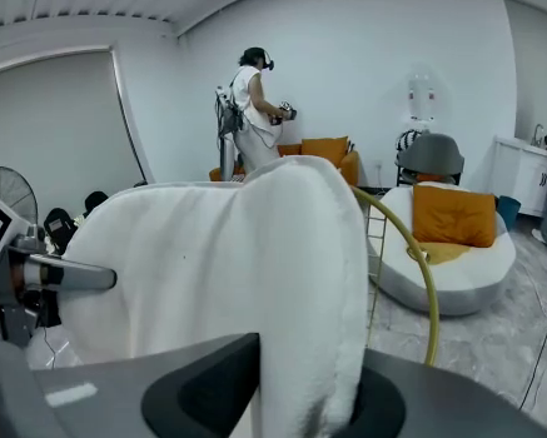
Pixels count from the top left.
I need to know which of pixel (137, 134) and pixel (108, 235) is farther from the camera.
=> Pixel (137, 134).
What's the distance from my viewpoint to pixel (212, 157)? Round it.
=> 311 centimeters.
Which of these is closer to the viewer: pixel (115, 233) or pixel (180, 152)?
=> Pixel (115, 233).
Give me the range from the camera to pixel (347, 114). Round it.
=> 198 centimeters.
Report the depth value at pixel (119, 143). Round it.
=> 212 centimeters.
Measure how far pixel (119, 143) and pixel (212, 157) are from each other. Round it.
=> 144 centimeters.
